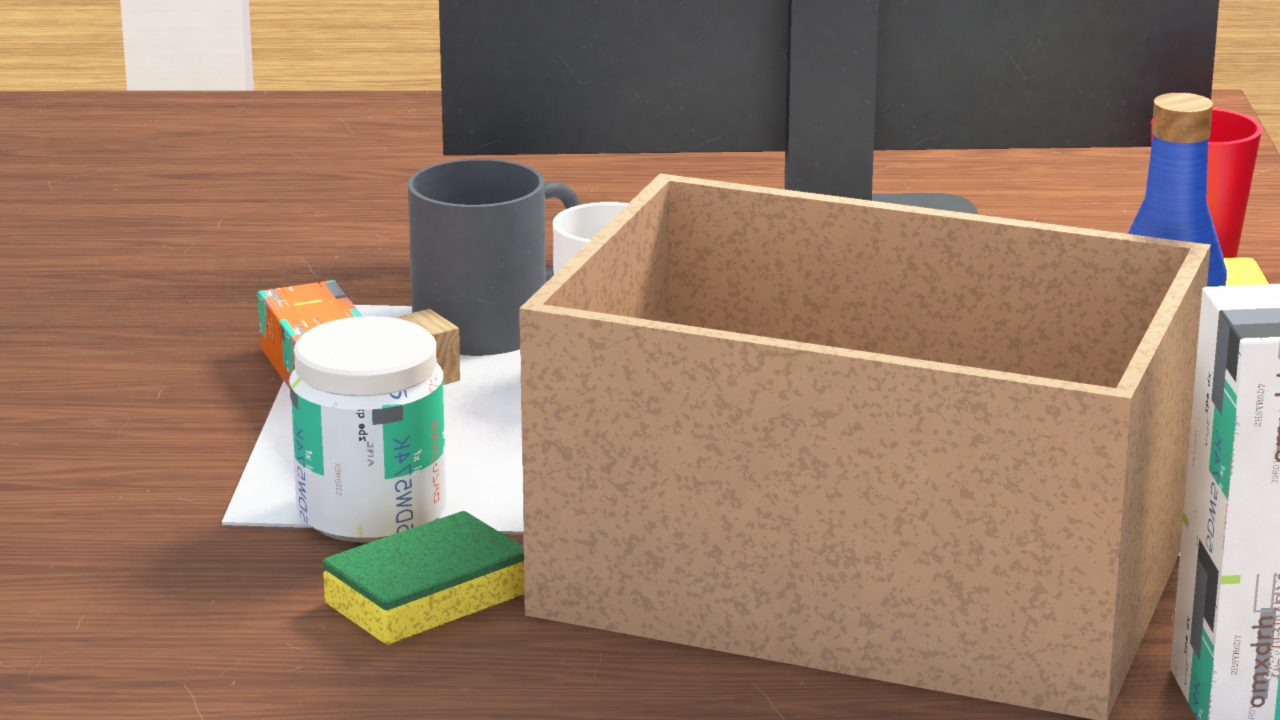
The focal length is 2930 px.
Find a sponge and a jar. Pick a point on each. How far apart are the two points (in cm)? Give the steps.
Sponge: pixel (424, 576), depth ≈ 148.0 cm
Jar: pixel (367, 428), depth ≈ 153.2 cm
Offset across the image ≈ 8.1 cm
Depth offset = 153.2 − 148.0 = 5.2 cm
Total distance = √(offset across the image² + depth offset²) = √(8.1² + 5.2²) = 9.6 cm
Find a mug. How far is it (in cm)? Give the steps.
Position in the image: (480, 246)
Edge pixels: (494, 159), (494, 354)
Apparent span = 354 − 159 = 195 px
Physical span ≈ 12.7 cm
Depth = focal length × physical span / apparent span = 2930 × 12.7 / 195 = 190.8 cm
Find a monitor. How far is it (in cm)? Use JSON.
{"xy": [815, 78], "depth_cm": 186.7}
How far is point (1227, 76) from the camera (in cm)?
506.0
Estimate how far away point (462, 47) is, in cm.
187.8
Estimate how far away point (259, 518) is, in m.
1.59
